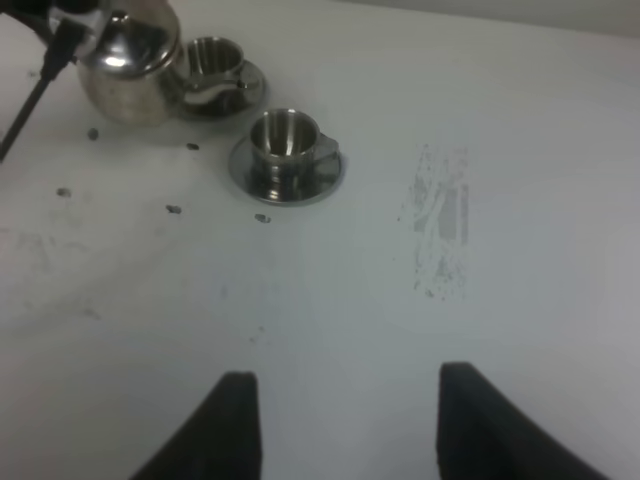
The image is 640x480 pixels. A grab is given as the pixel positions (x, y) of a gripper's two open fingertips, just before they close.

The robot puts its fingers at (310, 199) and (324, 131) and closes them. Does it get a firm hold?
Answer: No

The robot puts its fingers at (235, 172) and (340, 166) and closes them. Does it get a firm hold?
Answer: Yes

